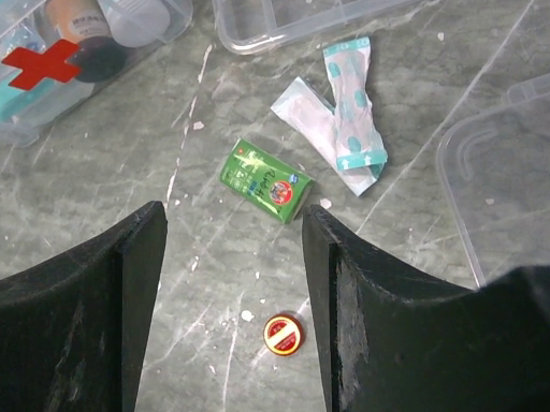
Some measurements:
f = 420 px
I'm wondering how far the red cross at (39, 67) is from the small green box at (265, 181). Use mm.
175 millimeters or so.

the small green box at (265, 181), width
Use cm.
3.3 centimeters, roughly.

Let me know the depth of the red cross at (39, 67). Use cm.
About 29.0 centimeters from the camera.

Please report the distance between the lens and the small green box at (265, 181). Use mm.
The camera is 275 millimeters from the small green box at (265, 181).

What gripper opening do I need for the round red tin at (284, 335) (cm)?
About 2.6 centimeters across.

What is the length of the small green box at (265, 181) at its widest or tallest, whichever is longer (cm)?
My estimate is 5.8 centimeters.

